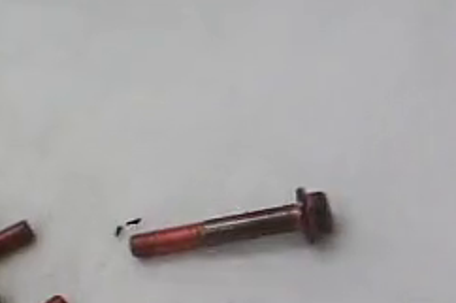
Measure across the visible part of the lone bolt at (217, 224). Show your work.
Physical size: about 7.0 cm
Endpoints: (139, 232), (330, 213)
Size in the image = sqrt((330 - 139)^2 + (232 - 213)^2) = 192 px
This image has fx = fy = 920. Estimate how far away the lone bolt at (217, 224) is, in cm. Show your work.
Depth = focal length * physical size / size in the image = 920 * 7.0 / 192 = 33.5 cm
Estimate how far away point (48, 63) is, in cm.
41.9
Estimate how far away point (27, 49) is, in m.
0.43
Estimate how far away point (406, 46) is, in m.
0.37
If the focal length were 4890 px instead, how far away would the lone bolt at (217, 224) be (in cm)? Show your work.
Depth = focal length * physical size / size in the image = 4890 * 7.0 / 192 = 178.3 cm
